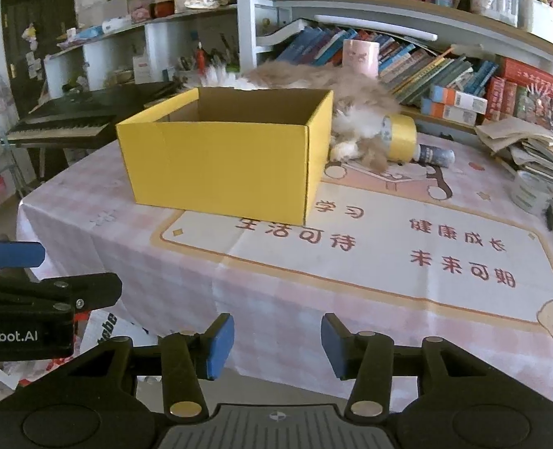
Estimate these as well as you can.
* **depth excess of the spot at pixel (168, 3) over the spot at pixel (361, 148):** 26.9 cm
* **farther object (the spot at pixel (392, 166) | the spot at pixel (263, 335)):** The spot at pixel (392, 166)
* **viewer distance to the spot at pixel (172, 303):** 35.2 cm
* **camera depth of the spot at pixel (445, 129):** 68.2 cm
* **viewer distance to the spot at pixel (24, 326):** 7.2 cm
